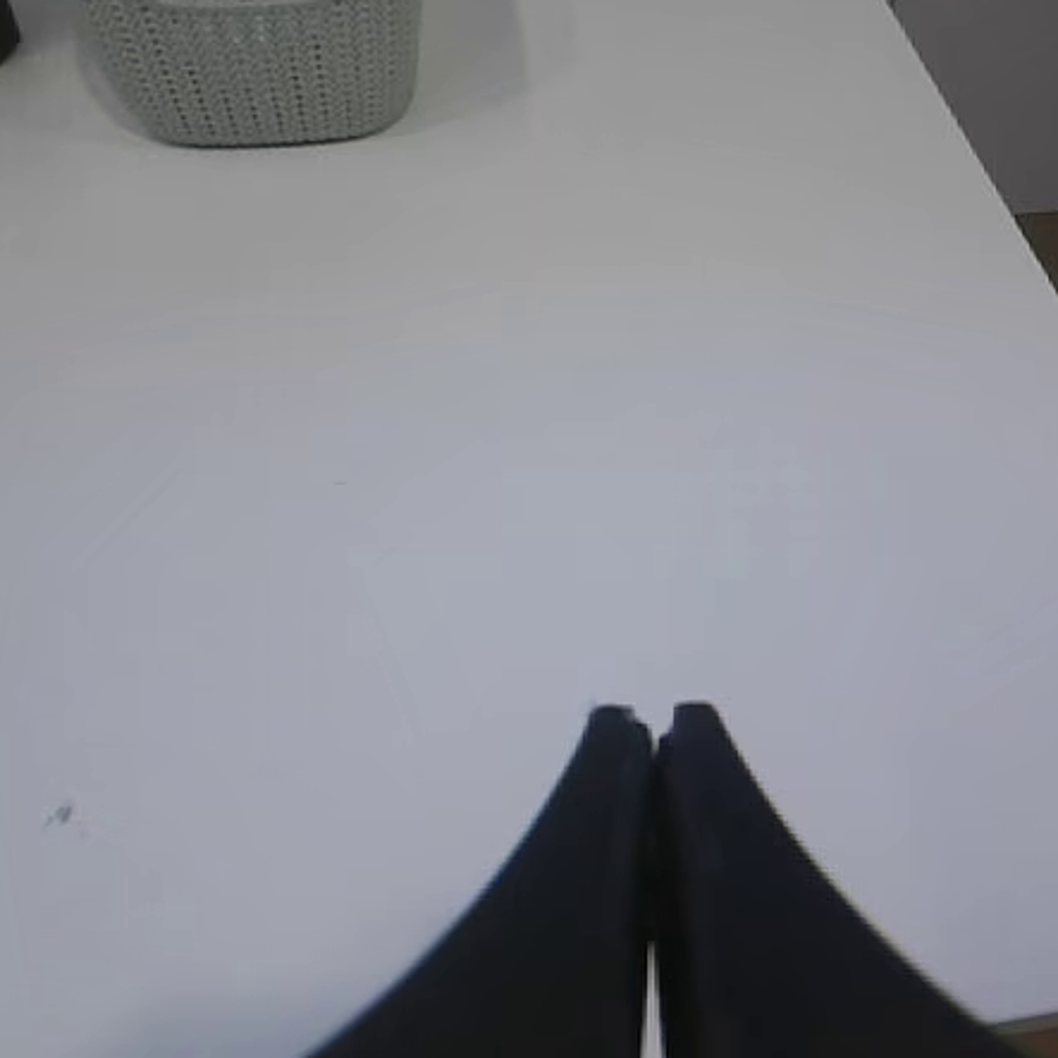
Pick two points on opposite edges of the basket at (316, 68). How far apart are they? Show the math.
Physical size ≈ 13.3 cm
Edges: (96, 56), (416, 56)
Size in the image = 416 − 96 = 320 px
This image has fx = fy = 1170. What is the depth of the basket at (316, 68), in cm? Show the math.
Depth = focal length × physical size / size in the image = 1170 × 13.3 / 320 = 48.6 cm
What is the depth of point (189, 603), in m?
0.382
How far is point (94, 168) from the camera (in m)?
0.520
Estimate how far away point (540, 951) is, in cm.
7.5
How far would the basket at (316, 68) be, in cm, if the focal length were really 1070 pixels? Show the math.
Depth = focal length × physical size / size in the image = 1070 × 13.3 / 320 = 44.5 cm
